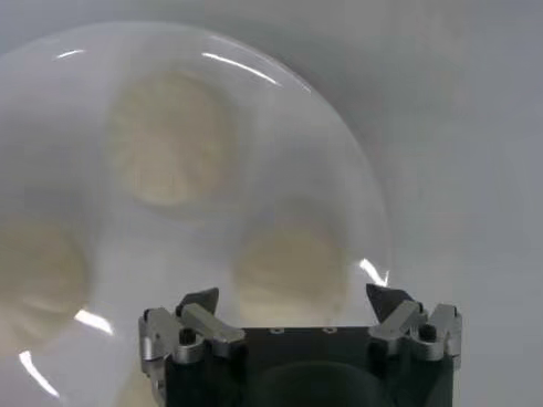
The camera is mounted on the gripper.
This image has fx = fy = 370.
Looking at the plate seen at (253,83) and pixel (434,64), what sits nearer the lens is the plate seen at (253,83).
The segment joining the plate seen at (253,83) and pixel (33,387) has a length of 0.245 meters.
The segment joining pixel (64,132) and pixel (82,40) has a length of 0.056 meters.
